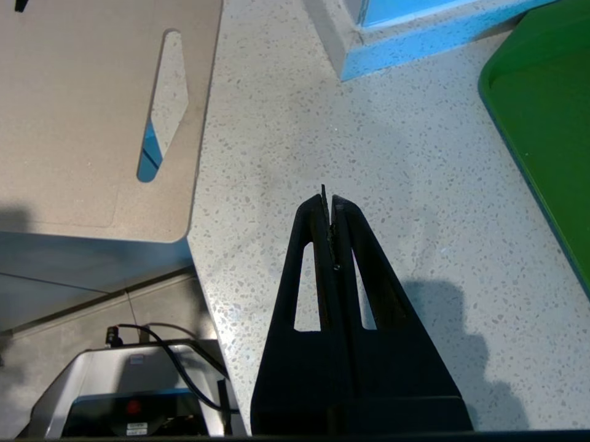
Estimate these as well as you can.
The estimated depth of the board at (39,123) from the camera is 0.335 metres.
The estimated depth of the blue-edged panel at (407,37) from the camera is 0.326 metres.
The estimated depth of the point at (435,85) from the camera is 0.359 metres.
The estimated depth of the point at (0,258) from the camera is 0.565 metres.
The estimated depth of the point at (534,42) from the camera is 0.348 metres.
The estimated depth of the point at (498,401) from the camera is 0.297 metres.
